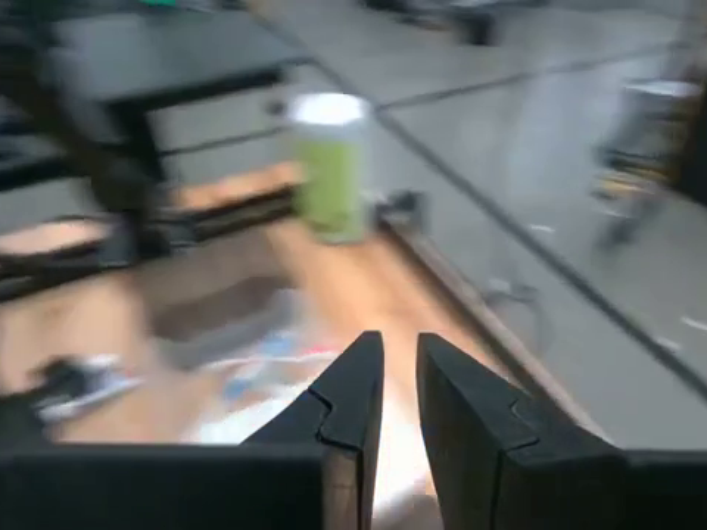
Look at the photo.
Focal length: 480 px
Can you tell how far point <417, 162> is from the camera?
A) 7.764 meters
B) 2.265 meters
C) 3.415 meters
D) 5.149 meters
B) 2.265 meters
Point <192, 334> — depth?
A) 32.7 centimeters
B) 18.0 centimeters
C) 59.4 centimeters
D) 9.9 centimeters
C) 59.4 centimeters
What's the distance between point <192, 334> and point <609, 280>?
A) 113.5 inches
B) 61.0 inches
B) 61.0 inches
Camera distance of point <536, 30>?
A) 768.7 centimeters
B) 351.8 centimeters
B) 351.8 centimeters
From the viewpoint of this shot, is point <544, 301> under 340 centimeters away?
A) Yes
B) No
A) Yes
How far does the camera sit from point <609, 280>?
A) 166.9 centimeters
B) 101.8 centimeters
A) 166.9 centimeters
